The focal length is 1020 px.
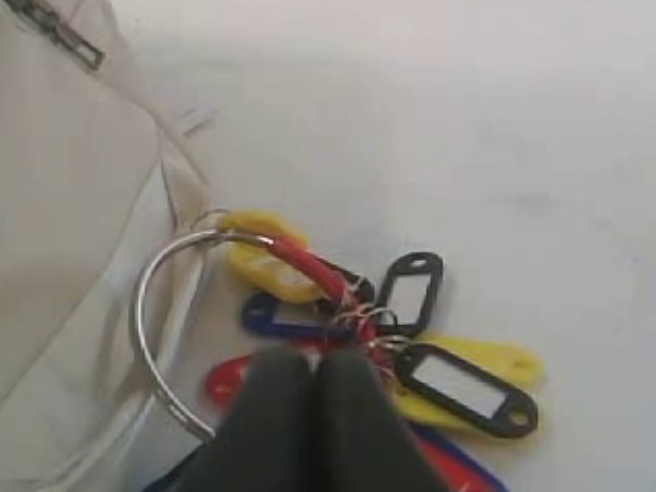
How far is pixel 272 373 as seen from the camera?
11.1cm

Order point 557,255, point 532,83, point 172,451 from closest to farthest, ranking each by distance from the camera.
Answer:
point 172,451, point 557,255, point 532,83

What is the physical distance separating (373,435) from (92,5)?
34.3 centimetres

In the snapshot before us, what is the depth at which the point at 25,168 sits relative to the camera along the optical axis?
310mm

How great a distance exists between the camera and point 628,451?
33.3 centimetres

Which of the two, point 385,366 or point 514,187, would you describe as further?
point 514,187

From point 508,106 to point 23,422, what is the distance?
0.936 feet

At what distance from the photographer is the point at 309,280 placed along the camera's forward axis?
1.196ft

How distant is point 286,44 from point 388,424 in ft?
1.471

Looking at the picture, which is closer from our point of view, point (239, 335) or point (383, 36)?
point (239, 335)

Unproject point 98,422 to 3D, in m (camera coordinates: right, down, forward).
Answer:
(-0.069, 0.053, 0.311)

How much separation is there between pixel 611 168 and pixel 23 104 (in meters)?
0.259

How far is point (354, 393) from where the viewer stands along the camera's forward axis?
105mm

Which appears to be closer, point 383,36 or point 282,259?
point 282,259

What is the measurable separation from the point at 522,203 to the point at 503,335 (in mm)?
81

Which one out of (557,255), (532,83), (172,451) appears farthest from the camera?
(532,83)

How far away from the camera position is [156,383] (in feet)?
1.052

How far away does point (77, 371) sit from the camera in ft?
1.004

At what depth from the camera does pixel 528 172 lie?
0.448 meters

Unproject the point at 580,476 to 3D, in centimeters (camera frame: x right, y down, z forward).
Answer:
(7.8, 7.1, 32.5)

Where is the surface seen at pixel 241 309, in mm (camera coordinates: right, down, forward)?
(-31, 23, 372)

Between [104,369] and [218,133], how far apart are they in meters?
0.176

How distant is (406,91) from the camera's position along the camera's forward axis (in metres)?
0.496
